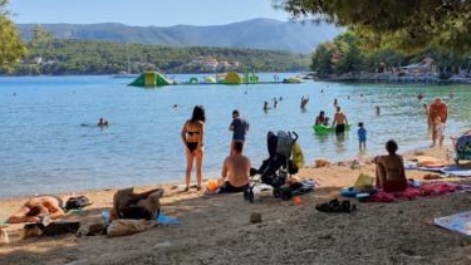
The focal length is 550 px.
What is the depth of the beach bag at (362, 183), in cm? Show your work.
Endpoints: (353, 183), (374, 183)
Physical span ≈ 32.2 cm
Apparent span = 374 − 353 = 21 px
Distance from the camera = focal length × physical span / apparent span = 550 × 32.2 / 21 = 843.3 cm
